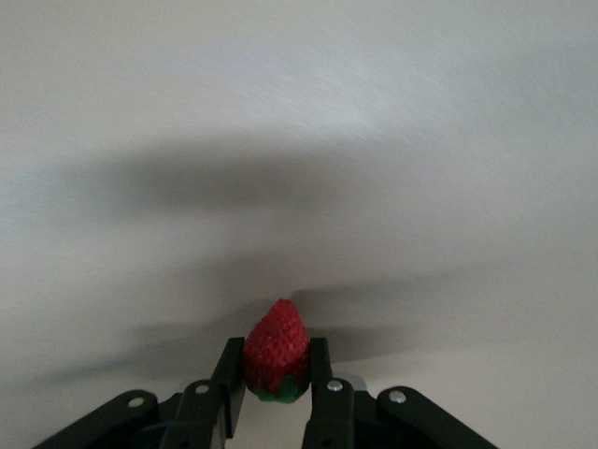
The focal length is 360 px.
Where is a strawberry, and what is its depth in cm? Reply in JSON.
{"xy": [277, 345], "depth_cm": 14.2}
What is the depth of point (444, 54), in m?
0.139
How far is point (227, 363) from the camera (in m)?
0.136
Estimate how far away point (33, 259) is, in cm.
15.3
